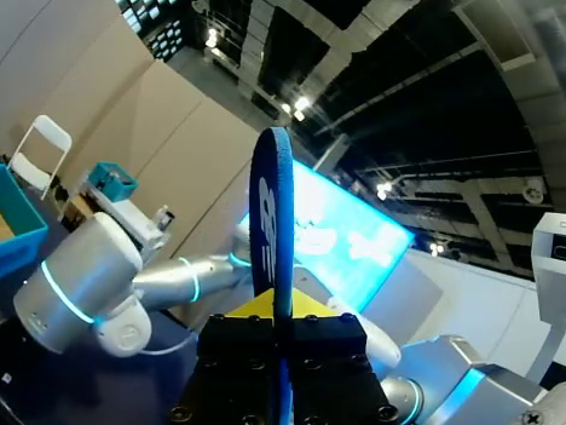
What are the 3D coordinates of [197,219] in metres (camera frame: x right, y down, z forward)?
(-0.705, 0.067, 2.042)

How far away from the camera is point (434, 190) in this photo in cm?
665.7

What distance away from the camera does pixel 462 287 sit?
6.818 ft

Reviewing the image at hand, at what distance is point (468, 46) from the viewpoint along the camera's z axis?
298.6 centimetres

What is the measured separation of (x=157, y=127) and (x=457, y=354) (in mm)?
2503

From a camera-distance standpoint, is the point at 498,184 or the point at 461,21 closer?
the point at 461,21

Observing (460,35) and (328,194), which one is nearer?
(328,194)

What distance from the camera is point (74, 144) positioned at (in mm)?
1874

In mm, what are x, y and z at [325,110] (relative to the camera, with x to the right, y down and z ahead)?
(1270, -2986, 7066)

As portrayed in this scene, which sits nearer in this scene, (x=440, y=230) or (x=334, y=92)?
(x=334, y=92)

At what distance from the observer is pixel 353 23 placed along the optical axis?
4.11m

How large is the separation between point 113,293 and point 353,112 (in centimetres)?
714.2

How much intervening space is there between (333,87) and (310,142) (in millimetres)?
2676

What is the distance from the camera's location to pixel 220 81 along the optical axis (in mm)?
8100

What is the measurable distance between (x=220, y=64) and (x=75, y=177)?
7839mm

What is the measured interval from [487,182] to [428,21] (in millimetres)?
4215

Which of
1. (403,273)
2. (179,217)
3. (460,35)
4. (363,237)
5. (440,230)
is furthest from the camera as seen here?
(440,230)

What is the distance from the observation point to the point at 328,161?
7.70 meters

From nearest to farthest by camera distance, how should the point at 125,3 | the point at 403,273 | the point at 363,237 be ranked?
the point at 363,237 → the point at 403,273 → the point at 125,3

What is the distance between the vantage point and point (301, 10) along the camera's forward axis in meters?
4.42

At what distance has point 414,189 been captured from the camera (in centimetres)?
724.6

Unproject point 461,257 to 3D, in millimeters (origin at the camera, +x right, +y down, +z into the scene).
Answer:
(6301, 1730, 7410)

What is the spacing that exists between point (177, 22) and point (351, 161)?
7.62 metres
